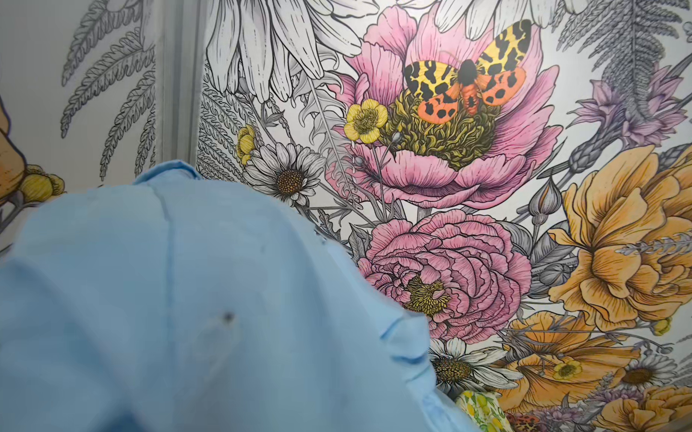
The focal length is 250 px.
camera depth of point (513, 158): 38 centimeters
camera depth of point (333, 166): 40 centimeters
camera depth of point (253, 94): 36 centimeters
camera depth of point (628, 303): 48 centimeters
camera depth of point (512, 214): 42 centimeters
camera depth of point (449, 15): 30 centimeters
